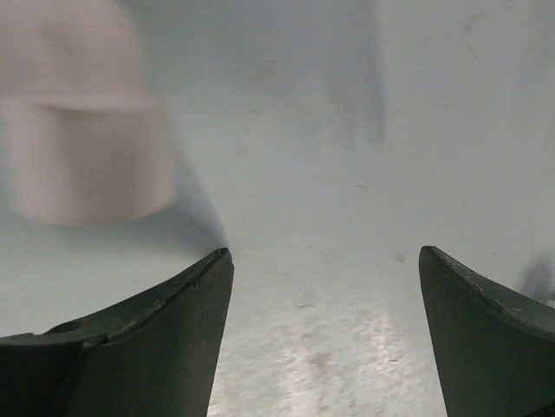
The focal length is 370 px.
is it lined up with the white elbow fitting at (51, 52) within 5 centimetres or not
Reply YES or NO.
NO
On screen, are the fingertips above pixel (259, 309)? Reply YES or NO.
YES
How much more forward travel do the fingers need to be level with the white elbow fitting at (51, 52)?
approx. 1.9 centimetres
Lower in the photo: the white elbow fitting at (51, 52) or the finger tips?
the finger tips
